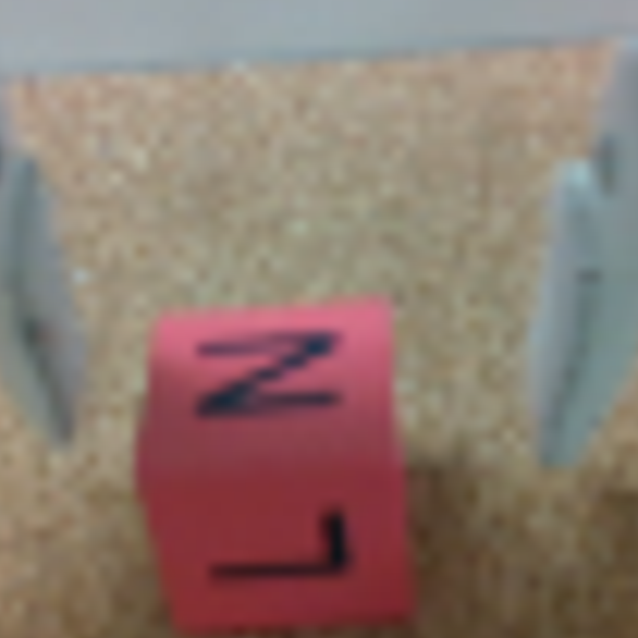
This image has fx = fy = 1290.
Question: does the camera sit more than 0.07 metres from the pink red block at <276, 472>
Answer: Yes.

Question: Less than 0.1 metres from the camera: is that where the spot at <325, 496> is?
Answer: No.

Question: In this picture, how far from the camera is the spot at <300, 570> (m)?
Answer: Roughly 0.175 metres.

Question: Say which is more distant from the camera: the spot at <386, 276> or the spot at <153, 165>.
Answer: The spot at <153, 165>.

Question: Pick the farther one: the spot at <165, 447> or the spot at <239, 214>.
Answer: The spot at <239, 214>.

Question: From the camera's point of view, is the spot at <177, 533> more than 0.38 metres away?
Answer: No.

